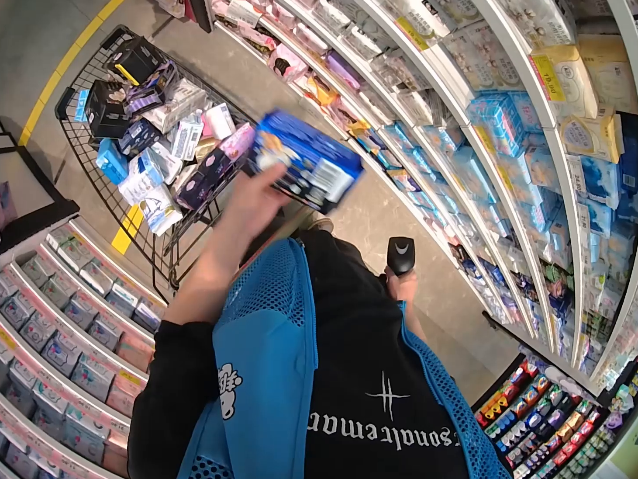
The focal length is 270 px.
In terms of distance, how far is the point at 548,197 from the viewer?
0.602 meters

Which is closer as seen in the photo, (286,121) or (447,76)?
(286,121)

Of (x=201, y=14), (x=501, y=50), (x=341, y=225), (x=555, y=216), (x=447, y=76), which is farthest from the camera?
(x=341, y=225)

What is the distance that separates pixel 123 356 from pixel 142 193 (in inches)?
29.18

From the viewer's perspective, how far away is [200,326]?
13.53 inches

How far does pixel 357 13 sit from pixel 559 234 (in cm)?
85.6

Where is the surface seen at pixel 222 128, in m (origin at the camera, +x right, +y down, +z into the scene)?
(-0.239, -0.270, 0.592)

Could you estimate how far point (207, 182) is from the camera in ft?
1.964

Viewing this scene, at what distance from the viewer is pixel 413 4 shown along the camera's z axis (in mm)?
343

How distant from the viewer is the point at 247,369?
209 millimetres

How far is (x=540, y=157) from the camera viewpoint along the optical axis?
0.445 m

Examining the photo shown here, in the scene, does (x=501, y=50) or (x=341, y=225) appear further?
(x=341, y=225)

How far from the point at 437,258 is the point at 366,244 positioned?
2.035 ft

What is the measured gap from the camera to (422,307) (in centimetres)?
202.3

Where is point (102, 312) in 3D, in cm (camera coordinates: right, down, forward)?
(-97.3, 34.0, 88.9)

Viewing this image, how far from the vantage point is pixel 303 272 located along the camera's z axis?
1.372 ft

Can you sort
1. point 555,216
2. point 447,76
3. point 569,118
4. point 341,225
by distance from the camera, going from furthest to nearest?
point 341,225 → point 555,216 → point 447,76 → point 569,118

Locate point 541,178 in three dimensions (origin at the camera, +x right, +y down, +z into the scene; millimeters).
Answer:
(535, -140, 474)

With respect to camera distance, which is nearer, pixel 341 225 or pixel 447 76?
pixel 447 76

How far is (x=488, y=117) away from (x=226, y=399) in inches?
26.34

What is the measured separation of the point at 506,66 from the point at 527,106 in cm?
12.8

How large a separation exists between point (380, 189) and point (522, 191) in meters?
0.984

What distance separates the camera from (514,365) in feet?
9.737
